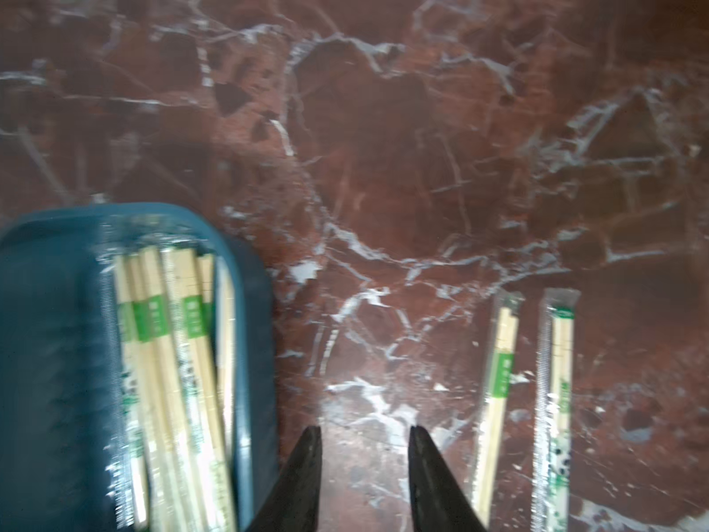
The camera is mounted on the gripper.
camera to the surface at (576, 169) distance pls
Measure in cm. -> 18.6 centimetres
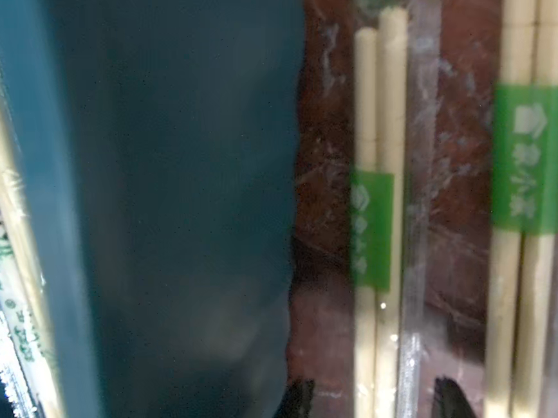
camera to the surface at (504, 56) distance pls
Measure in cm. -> 6.9 centimetres
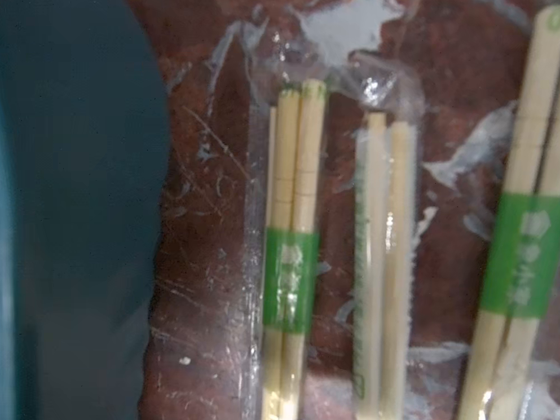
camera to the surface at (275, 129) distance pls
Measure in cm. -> 9.6 centimetres
